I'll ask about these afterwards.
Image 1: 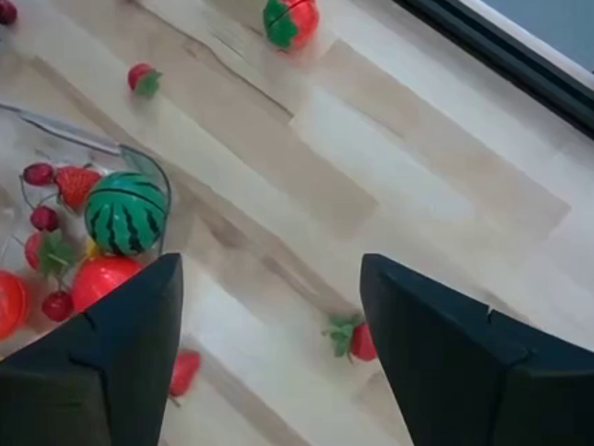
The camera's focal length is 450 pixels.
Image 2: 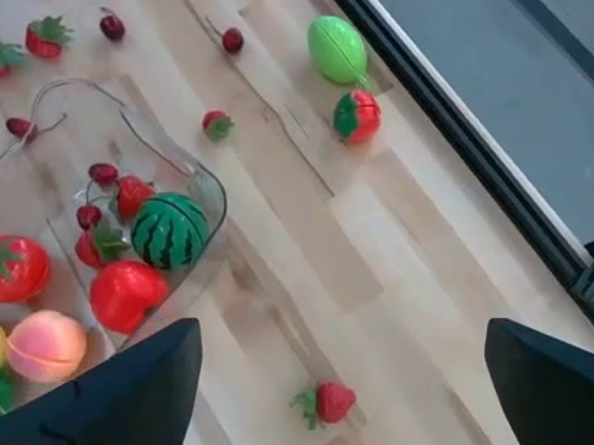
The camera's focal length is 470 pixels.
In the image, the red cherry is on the left.
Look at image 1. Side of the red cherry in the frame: left.
